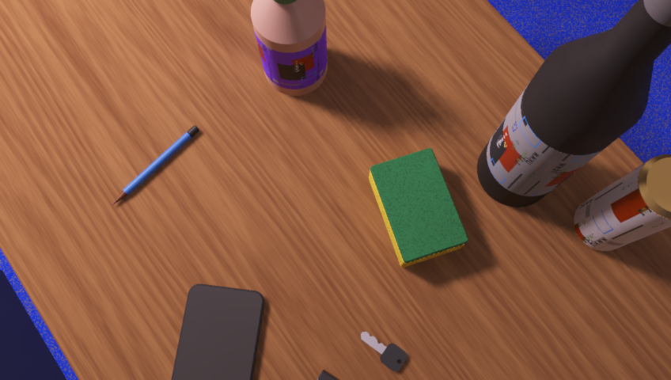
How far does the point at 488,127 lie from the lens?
0.596 meters

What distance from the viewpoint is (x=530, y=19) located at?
1.433m

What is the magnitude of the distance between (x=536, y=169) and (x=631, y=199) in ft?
0.246

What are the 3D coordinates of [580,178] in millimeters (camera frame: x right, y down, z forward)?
(247, -12, 580)

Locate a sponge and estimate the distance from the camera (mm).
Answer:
(417, 207), 537 mm

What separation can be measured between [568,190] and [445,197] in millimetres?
136

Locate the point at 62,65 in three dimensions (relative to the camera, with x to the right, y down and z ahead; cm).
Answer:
(-29.2, -13.3, 61.6)

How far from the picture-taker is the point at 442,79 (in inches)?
24.06

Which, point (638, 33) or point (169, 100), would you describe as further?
point (169, 100)

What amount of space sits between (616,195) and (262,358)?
340 mm

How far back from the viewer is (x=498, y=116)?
0.599m

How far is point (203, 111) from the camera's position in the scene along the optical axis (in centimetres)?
60.1

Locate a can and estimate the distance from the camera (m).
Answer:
(627, 207), 0.462 m

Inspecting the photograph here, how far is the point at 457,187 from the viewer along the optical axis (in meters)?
0.577

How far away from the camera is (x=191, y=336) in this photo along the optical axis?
1.731 ft

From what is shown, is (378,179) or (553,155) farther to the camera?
(378,179)

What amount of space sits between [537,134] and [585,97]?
0.059 m

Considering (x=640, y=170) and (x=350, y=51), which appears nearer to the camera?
(x=640, y=170)

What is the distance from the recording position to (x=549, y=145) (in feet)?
1.402
